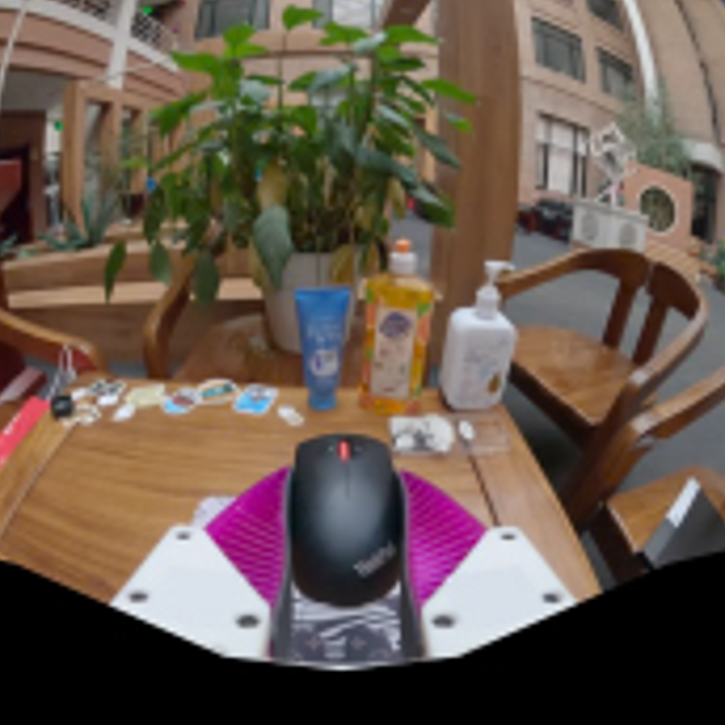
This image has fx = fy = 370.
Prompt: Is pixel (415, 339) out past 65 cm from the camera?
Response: No.

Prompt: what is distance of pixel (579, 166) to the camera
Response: 578.7 cm or so.

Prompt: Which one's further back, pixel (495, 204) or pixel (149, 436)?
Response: I think pixel (495, 204).

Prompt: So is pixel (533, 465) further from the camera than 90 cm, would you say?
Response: No.

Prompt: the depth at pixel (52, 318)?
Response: 135.5 cm or so.

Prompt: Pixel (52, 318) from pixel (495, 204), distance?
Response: Just about 217.6 cm.

